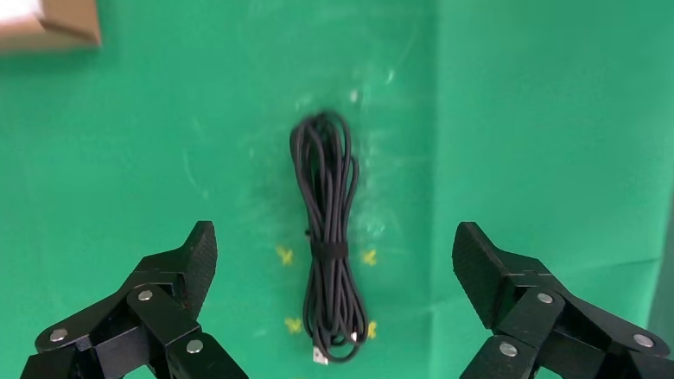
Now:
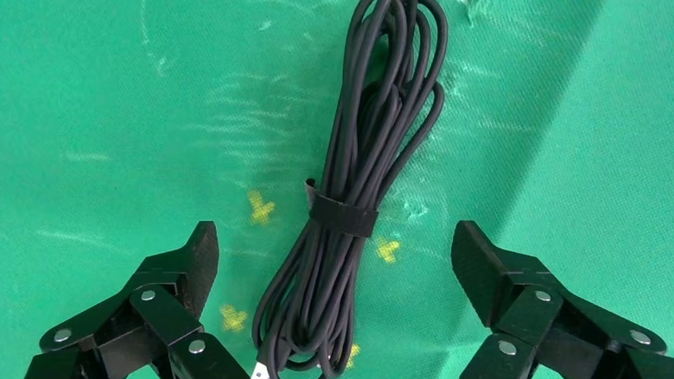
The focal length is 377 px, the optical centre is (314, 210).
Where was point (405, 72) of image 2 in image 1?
[333, 156]
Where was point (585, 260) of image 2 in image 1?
[502, 224]
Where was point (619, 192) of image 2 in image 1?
[506, 174]
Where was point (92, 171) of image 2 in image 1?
hidden
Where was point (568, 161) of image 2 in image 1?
[461, 167]
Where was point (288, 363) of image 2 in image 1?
[332, 343]
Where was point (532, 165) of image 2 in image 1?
[439, 177]
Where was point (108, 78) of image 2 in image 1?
[180, 210]
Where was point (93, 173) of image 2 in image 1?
hidden
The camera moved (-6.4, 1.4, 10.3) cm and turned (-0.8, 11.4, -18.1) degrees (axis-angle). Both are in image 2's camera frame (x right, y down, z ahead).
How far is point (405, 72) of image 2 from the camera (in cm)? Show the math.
Same point in image 1: (333, 156)
Lens distortion: small
With the camera's turn undone = (333, 156) rotated by (0.8, -11.4, 18.1) degrees = (276, 147)
Disparity in x = 276 - 405 = -129 px
Pixels from centre = 276 - 314 = -38 px
Depth = (focal length * move right - pixels from centre * move ahead) / disparity = (377 * (-6.4) - (-38) * 10.3) / (-129) = (-2412.8 - (-391.4)) / (-129) = -2021.4 / (-129) = 15.7 cm
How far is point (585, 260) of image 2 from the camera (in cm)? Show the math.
Same point in image 1: (502, 224)
Lens distortion: small
With the camera's turn undone = (502, 224) rotated by (0.8, -11.4, 18.1) degrees = (405, 260)
Disparity in x = 405 - 585 = -180 px
Pixels from centre = 405 - 314 = 91 px
Depth = (focal length * move right - pixels from centre * move ahead) / disparity = (377 * (-6.4) - 91 * 10.3) / (-180) = (-2412.8 - 937.3) / (-180) = -3350.1 / (-180) = 18.6 cm
